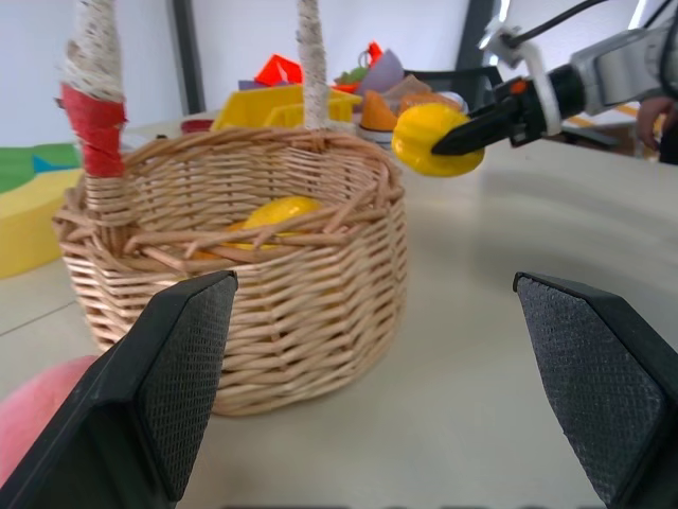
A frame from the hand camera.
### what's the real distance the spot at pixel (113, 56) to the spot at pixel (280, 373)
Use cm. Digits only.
15.2

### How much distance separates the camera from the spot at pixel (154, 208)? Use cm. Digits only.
30.1

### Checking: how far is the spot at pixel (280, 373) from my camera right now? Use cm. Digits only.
20.7

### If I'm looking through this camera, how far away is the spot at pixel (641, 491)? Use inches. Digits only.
2.4

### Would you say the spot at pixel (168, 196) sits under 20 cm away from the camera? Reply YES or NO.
NO

